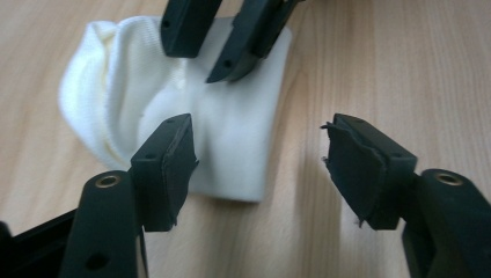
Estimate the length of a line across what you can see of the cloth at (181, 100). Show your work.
True size ≈ 7.9 cm
Edge pixels: (61, 80), (273, 116)
Size in the image = √((273 - 61)² + (116 - 80)²) = 215 px
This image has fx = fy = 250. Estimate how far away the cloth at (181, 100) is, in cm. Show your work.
Distance = focal length · true size / size in the image = 250 · 7.9 / 215 = 9.2 cm
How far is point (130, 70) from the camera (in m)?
0.10
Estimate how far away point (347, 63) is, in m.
0.14
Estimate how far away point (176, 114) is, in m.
0.10
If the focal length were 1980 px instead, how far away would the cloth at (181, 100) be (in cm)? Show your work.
Distance = focal length · true size / size in the image = 1980 · 7.9 / 215 = 72.8 cm
